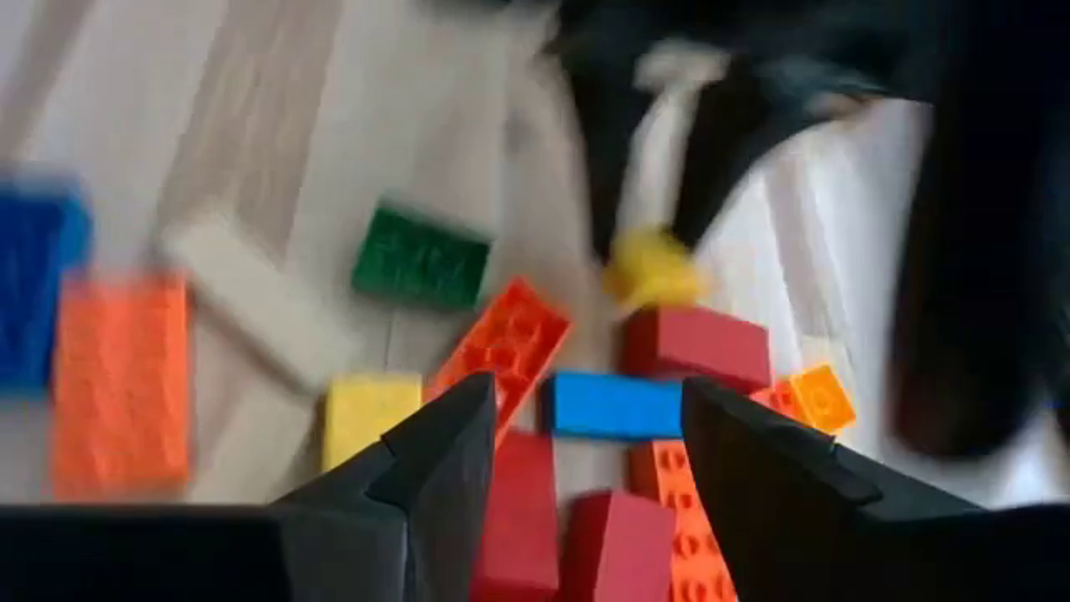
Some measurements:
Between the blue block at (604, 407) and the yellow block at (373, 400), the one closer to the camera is the yellow block.
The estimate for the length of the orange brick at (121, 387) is 6.3 centimeters.
